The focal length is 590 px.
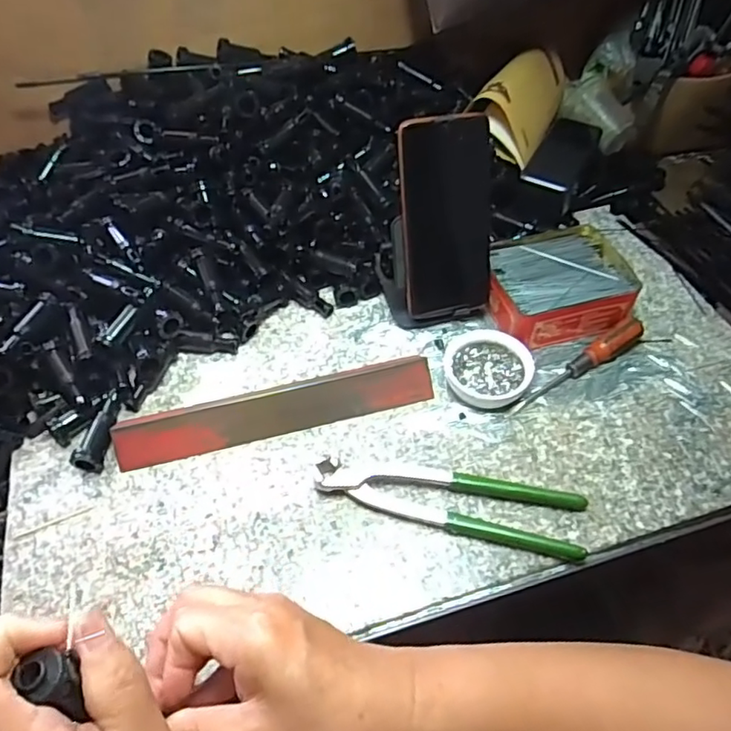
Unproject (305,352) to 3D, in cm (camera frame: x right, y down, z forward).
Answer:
(-5.6, -1.2, 55.0)

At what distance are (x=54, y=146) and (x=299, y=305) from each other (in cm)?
34.5

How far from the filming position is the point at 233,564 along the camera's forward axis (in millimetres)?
422

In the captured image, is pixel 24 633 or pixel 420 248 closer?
pixel 24 633

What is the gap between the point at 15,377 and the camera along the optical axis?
496mm

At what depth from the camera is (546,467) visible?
0.468 m

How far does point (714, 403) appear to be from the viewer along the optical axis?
1.647 feet

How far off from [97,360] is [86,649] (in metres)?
0.331

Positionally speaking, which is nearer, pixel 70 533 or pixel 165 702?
pixel 165 702

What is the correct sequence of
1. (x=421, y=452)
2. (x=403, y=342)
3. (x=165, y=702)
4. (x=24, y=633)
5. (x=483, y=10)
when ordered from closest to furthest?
(x=24, y=633), (x=165, y=702), (x=421, y=452), (x=403, y=342), (x=483, y=10)

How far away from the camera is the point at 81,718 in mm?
212

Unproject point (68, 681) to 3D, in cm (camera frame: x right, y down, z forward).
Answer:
(-10.3, 11.0, 20.6)

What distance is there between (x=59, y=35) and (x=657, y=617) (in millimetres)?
1069

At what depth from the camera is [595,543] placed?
1.408 feet

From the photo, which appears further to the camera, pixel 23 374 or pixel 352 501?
pixel 23 374

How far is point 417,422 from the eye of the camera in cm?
49.8

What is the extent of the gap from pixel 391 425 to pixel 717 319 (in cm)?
33.8

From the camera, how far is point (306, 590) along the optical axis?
0.407 metres

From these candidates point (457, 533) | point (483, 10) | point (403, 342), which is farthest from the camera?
point (483, 10)

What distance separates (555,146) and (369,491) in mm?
423

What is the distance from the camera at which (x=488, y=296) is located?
0.554m

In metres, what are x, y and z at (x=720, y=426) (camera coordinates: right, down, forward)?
(0.293, 0.051, 0.488)

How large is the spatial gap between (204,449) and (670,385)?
0.403 metres
